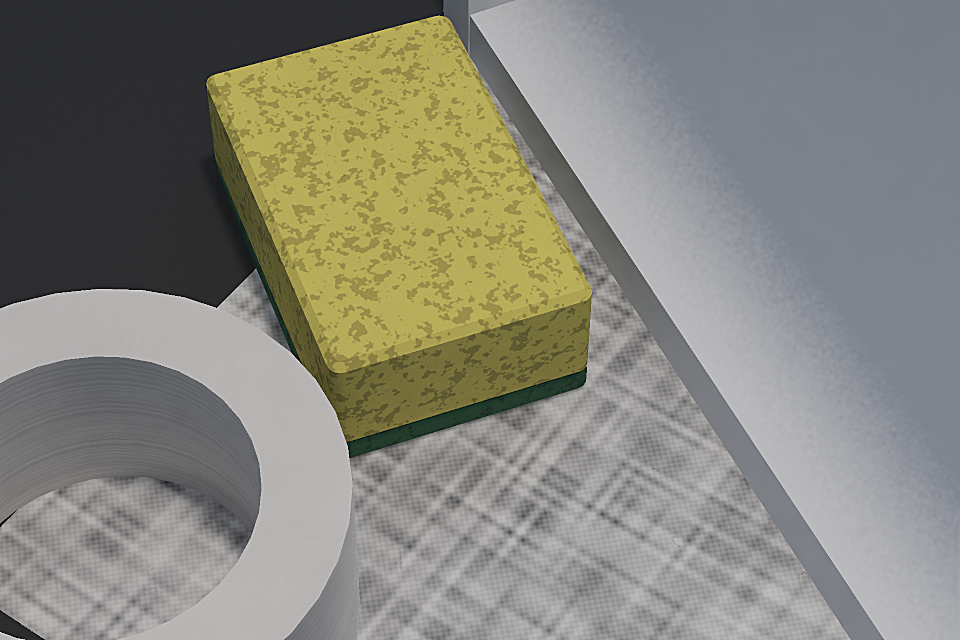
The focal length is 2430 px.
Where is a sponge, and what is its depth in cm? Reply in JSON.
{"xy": [399, 233], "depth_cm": 59.1}
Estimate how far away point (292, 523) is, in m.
0.53
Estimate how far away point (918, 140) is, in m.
0.64
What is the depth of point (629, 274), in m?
0.62
